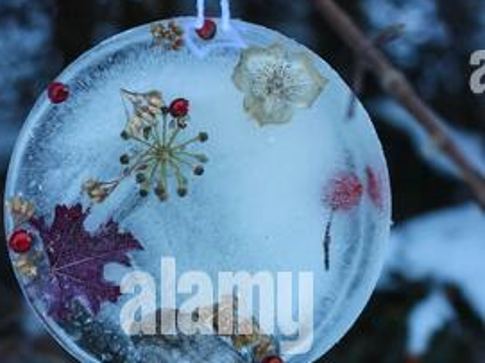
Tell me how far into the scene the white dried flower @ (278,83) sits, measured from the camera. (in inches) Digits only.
28.3
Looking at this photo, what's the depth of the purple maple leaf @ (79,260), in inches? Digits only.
28.5
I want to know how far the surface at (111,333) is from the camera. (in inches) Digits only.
28.6
